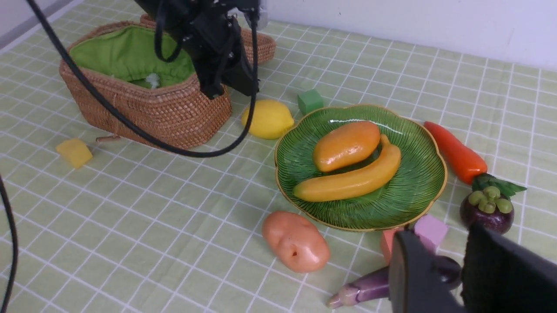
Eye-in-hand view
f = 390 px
Is the green plate @ [389, 208]'s width under 20 centimetres? Answer yes or no. -> No
Does the lemon @ [273, 121] or the glossy purple eggplant @ [368, 288] sit farther from the camera? -> The lemon
